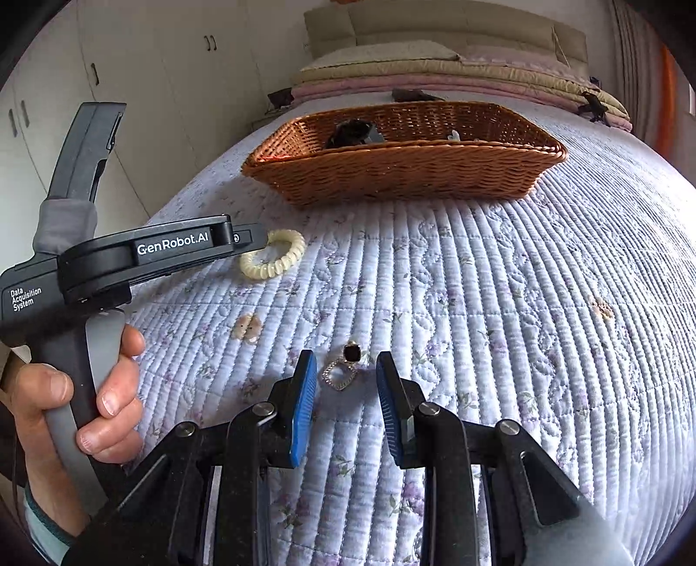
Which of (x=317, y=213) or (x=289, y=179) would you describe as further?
(x=317, y=213)

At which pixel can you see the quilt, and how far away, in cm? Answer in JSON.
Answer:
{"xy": [478, 283], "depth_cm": 15.4}

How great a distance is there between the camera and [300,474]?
0.325 ft

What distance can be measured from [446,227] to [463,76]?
1.08m

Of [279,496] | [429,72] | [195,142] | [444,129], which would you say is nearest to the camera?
[279,496]

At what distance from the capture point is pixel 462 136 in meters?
0.28

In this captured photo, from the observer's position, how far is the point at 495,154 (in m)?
0.15

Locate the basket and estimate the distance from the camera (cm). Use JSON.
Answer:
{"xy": [404, 170], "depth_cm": 18.9}

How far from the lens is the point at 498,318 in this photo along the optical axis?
0.443 ft

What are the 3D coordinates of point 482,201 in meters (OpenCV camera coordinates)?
(0.121, -0.079, 0.210)

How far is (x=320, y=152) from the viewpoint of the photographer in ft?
0.59

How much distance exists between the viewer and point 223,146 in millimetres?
1326

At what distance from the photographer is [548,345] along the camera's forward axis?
0.12 meters

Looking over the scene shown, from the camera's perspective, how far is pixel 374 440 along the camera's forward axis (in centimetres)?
10.6

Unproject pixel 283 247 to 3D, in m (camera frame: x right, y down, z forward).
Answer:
(-0.051, -0.034, 0.210)

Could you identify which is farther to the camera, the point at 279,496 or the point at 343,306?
the point at 343,306

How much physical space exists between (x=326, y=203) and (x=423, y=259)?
112 millimetres

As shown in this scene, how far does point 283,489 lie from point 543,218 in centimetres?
27.1

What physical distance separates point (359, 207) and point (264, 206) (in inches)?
4.24

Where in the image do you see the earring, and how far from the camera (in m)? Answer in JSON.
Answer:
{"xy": [345, 368], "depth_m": 0.133}
